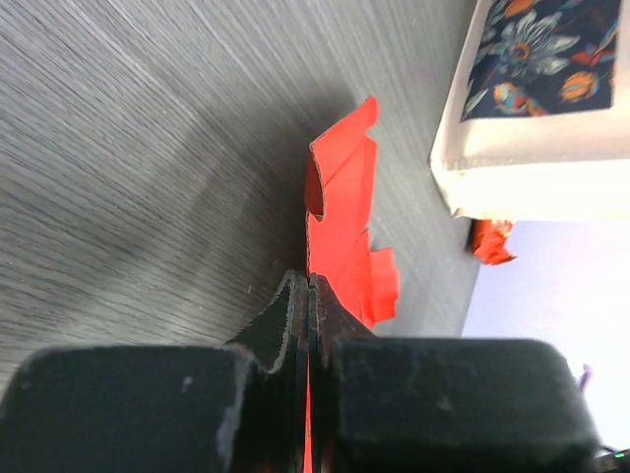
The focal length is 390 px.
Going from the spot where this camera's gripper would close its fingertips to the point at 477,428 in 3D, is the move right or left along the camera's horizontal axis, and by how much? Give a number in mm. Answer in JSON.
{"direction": "right", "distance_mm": 16}

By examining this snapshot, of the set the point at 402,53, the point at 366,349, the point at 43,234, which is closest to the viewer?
the point at 366,349

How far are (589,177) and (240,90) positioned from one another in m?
0.389

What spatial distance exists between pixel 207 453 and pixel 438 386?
0.063 ft

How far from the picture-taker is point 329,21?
8.90 inches

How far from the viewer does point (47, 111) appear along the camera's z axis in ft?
0.383

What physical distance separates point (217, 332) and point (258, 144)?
0.097 metres

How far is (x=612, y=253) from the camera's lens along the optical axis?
28.36 inches

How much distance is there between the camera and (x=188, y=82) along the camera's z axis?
6.13 inches

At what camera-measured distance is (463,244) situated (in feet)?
2.018

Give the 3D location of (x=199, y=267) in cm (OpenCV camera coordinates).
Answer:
(-5.3, 1.3, 17.7)

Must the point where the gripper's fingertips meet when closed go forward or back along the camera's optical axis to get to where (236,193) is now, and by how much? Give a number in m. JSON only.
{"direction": "forward", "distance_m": 0.039}

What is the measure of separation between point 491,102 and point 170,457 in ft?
1.447

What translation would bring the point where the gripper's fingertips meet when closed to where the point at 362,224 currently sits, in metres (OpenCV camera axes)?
(0.038, -0.029, 0.136)

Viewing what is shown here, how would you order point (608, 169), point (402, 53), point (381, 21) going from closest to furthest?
point (381, 21) < point (402, 53) < point (608, 169)

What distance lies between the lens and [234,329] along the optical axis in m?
0.203

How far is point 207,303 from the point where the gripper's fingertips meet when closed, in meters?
0.061

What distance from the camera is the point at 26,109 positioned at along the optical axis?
112mm

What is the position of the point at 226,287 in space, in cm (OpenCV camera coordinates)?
(-4.4, 2.4, 19.3)

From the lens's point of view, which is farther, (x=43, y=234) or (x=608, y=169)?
(x=608, y=169)

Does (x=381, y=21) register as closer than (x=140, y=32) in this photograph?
No

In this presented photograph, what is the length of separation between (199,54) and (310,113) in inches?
3.24

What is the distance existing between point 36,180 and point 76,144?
1.7 cm

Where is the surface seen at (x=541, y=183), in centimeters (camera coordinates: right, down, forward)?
(24.7, -6.0, 41.9)

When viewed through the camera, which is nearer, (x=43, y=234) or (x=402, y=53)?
(x=43, y=234)

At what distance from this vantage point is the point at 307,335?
0.090 metres

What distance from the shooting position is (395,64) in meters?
0.306
